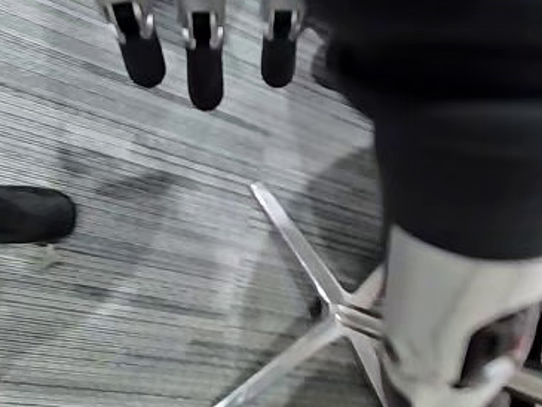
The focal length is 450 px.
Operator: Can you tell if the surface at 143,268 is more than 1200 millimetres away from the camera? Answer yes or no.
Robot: no
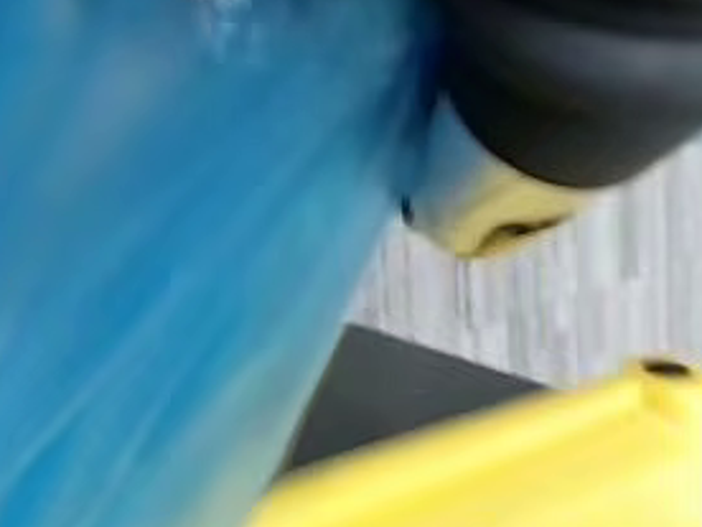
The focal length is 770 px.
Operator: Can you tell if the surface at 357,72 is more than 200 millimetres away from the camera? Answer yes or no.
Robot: no
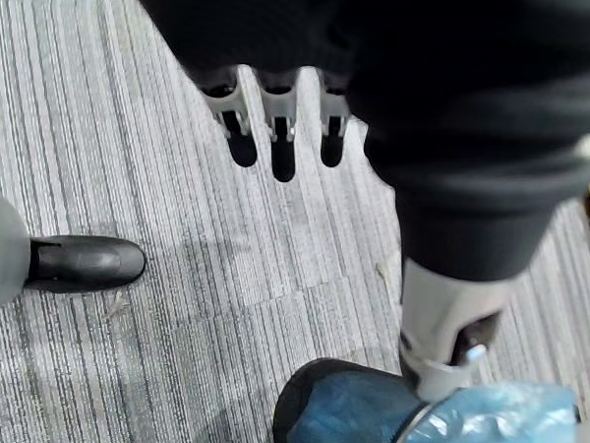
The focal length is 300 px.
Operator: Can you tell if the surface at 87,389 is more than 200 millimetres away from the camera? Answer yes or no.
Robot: yes
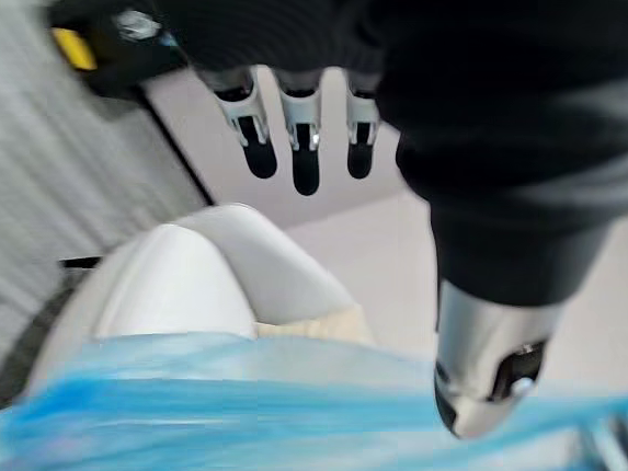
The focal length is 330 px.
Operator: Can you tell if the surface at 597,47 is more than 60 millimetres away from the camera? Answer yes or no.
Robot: no
